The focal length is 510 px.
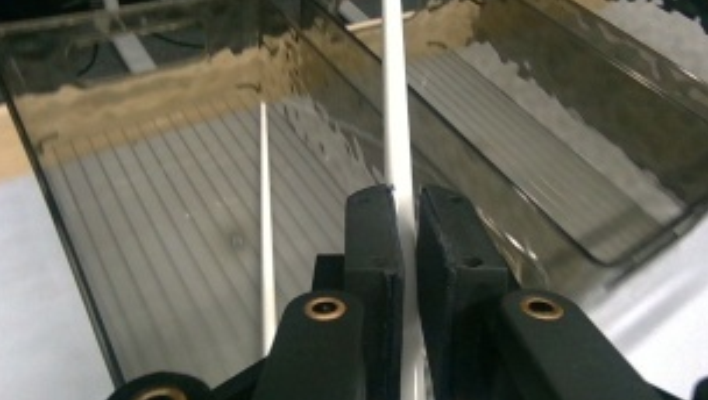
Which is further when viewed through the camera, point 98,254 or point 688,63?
point 688,63

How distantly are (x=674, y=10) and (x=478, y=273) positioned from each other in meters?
0.500

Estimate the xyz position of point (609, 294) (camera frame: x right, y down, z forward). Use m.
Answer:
(0.150, 0.055, 0.295)

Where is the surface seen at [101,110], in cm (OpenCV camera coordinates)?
(-16.1, -5.7, 32.2)

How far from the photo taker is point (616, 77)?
0.332 metres

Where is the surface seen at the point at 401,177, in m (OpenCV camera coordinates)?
(0.010, -0.005, 0.107)

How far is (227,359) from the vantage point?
0.786 feet

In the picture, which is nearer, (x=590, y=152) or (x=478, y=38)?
(x=590, y=152)

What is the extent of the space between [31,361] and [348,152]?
0.188 metres

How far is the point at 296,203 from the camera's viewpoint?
306 millimetres

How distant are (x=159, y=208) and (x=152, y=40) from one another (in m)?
0.106

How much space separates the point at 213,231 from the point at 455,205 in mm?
214

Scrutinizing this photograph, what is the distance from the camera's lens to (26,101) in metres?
0.291

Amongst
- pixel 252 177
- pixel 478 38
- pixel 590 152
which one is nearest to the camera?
pixel 252 177

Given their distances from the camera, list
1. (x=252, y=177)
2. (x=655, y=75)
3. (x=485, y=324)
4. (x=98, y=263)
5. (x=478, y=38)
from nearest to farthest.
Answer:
(x=485, y=324) < (x=98, y=263) < (x=252, y=177) < (x=655, y=75) < (x=478, y=38)

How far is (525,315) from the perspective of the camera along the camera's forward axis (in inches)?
2.70

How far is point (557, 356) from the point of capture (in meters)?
0.061

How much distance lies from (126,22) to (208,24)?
0.050 meters

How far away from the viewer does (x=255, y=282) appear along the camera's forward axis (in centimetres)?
26.7

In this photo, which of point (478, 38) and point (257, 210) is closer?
point (257, 210)

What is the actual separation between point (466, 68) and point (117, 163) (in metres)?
0.283

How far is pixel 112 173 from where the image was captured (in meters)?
0.303

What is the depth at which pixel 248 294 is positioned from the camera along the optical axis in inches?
10.35
